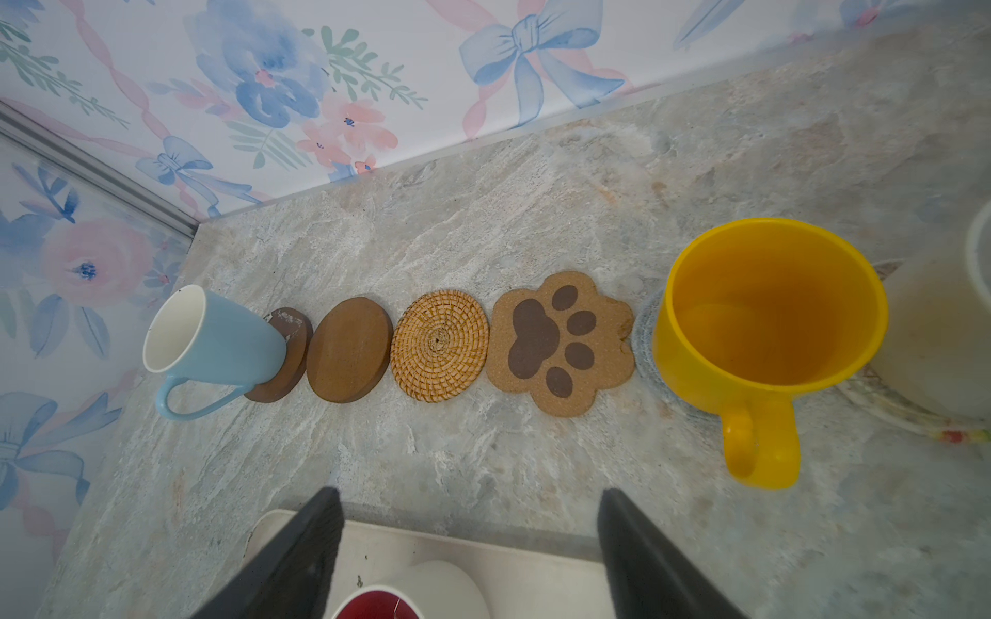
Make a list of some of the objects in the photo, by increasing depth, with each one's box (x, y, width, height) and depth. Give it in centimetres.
- white mug: [332, 560, 158, 59], 21.4 cm
- yellow mug: [653, 218, 235, 271], 23.3 cm
- white tray: [245, 510, 370, 109], 24.3 cm
- round patterned coaster: [630, 282, 90, 140], 26.8 cm
- paw-shaped cork coaster: [487, 271, 148, 146], 29.0 cm
- light blue mug: [143, 285, 143, 136], 31.3 cm
- round patterned coaster: [391, 290, 98, 112], 33.8 cm
- round brown wooden coaster: [307, 297, 86, 106], 37.0 cm
- round brown wooden coaster: [245, 307, 68, 96], 41.5 cm

